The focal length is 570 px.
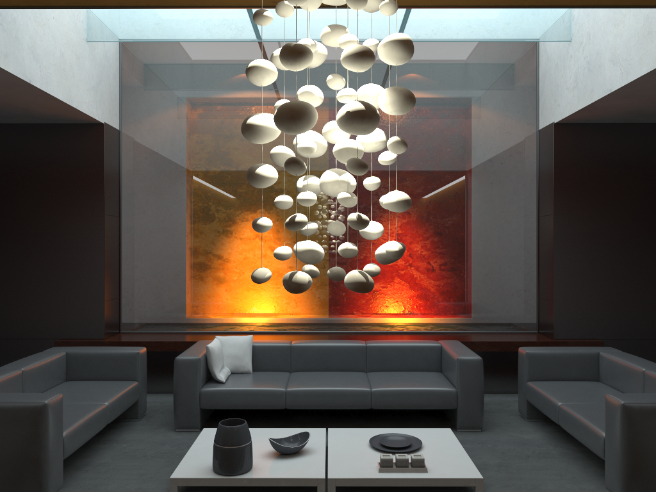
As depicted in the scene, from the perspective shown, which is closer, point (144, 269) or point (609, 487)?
point (609, 487)

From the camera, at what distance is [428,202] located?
6767mm

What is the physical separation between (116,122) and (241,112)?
1.47 meters

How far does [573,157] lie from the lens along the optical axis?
6.28 metres

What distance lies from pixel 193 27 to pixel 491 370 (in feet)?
15.9

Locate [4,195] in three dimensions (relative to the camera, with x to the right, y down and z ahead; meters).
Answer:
(-3.59, -0.56, 6.30)

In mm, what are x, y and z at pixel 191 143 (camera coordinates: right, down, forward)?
(-1630, -1218, 6771)

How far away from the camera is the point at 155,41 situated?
19.2ft

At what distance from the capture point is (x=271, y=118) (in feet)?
6.97

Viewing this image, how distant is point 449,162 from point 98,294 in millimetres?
4295

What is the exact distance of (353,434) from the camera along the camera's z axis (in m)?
4.50

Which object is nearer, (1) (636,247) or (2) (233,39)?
(2) (233,39)

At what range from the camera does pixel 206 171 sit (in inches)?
267

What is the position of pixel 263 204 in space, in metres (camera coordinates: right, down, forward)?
(-0.77, -0.49, 6.77)

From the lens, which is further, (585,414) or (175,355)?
(175,355)

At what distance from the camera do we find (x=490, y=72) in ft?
22.2

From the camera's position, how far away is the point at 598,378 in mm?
5303

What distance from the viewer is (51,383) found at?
16.4 ft

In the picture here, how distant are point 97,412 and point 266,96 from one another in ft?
13.2

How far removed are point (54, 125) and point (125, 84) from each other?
0.97 m

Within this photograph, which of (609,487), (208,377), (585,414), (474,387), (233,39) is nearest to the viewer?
(609,487)

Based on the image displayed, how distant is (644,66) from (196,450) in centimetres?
454

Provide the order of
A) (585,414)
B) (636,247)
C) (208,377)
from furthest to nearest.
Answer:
(636,247) > (208,377) > (585,414)
